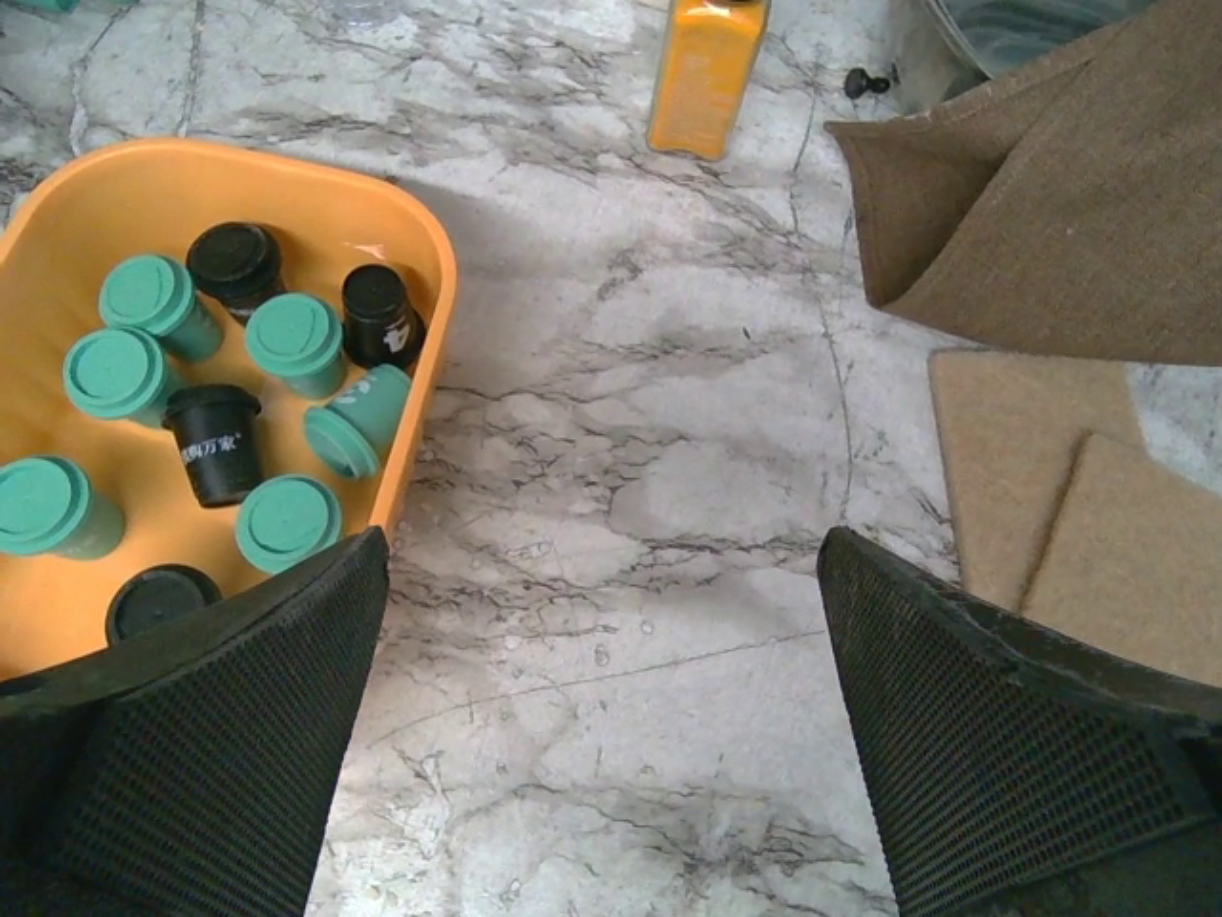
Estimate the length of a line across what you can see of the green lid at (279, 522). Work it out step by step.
Physical size ≈ 3.5 cm
Edges: (240, 544), (332, 494)
Size in the image = √((332 - 240)² + (544 - 494)²) = 105 px
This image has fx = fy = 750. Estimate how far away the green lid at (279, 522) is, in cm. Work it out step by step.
Distance = focal length × physical size / size in the image = 750 × 3.5 / 105 = 25.0 cm
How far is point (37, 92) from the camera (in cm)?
36.9
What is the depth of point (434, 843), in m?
0.274
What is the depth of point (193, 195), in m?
0.304
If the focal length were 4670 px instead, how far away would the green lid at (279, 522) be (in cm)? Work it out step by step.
Distance = focal length × physical size / size in the image = 4670 × 3.5 / 105 = 155.7 cm
